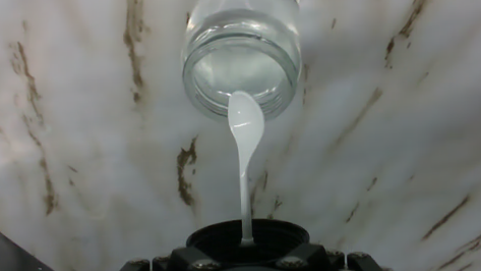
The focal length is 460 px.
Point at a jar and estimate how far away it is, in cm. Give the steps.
Location: (240, 47)
Endpoints: (186, 32), (297, 32)
Size in the image = 297 − 186 = 111 px
Physical size ≈ 5.8 cm
Depth = focal length × physical size ÷ size in the image = 460 × 5.8 ÷ 111 = 24.0 cm
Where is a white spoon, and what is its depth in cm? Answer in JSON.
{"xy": [245, 110], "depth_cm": 20.8}
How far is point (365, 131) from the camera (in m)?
0.398
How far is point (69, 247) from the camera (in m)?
0.555
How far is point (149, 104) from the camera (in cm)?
38.7
